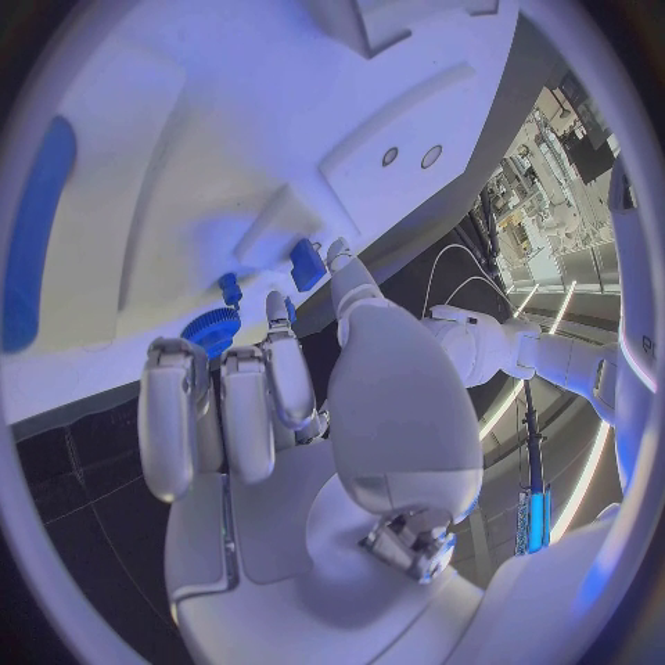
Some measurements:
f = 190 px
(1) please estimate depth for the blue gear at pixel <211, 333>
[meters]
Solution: 0.149 meters
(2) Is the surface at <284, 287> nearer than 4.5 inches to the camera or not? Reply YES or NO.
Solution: NO
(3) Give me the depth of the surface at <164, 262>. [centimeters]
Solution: 7.3 centimeters
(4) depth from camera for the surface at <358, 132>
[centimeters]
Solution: 7.7 centimeters
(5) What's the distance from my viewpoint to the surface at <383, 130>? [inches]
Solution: 3.0 inches
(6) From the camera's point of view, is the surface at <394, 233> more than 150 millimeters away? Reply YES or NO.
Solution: YES
